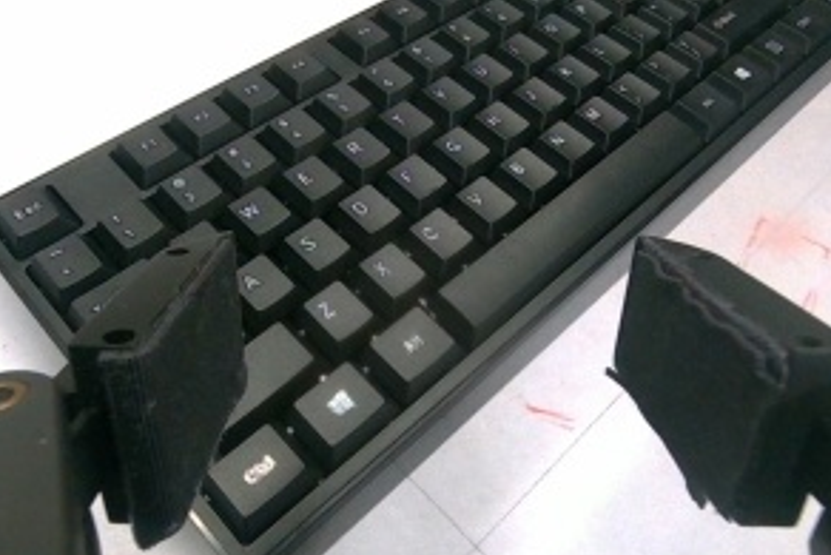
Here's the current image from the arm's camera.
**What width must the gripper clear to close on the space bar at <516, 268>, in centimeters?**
1.7

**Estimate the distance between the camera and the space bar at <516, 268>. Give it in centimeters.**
16.7

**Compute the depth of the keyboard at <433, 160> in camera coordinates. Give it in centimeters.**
18.7

